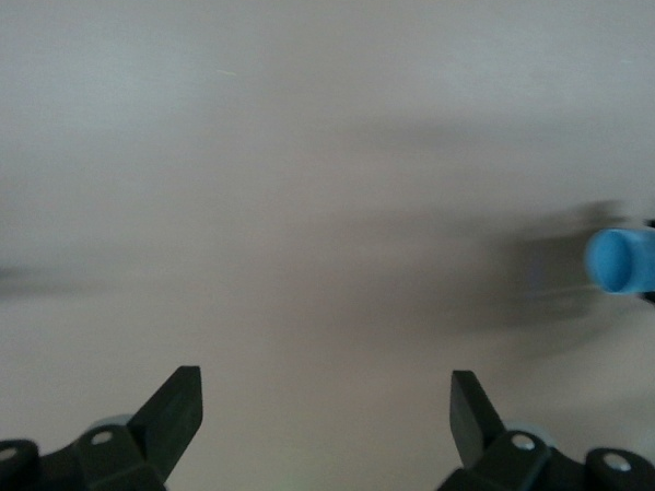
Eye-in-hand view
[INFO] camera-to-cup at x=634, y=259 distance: 43 cm.
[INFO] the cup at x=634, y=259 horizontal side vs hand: Right.
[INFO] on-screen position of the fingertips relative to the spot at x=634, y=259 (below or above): Below.
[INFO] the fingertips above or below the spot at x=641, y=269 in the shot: Below.
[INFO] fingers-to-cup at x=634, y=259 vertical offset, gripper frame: Up: 1 cm.
